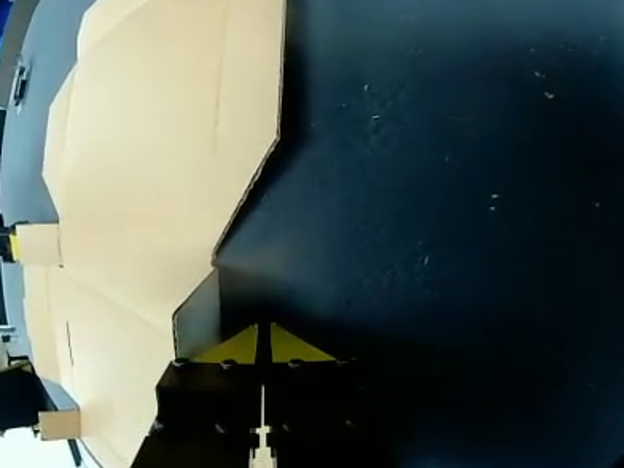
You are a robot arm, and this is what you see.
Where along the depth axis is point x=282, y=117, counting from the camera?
It's 10.0 cm away.
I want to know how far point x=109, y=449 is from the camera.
Point x=109, y=449 sits about 20.4 cm away.
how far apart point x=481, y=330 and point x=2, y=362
Around 306.9 cm, point to point.
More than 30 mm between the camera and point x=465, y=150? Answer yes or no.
yes
